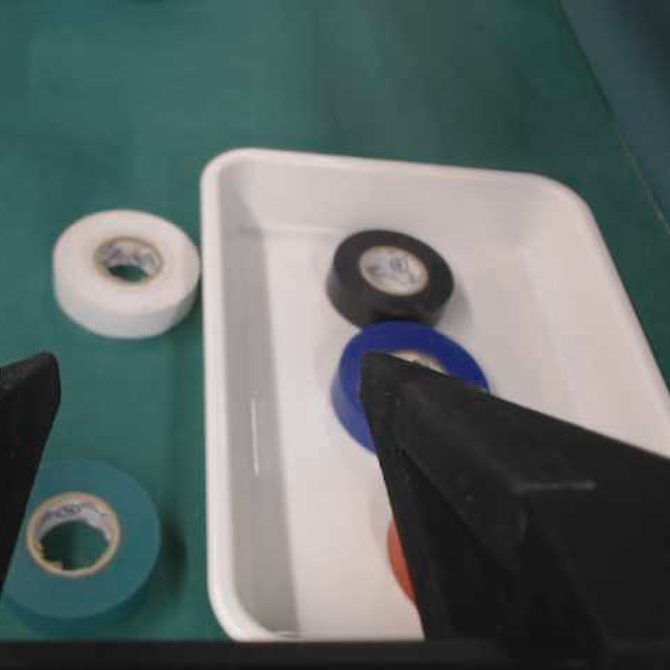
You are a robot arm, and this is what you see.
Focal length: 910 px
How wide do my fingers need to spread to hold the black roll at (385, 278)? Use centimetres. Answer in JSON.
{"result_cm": 6.7}

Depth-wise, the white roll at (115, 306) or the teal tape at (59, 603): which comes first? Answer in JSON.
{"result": "teal tape"}

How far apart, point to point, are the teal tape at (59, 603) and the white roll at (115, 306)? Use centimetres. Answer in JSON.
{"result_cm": 15.5}

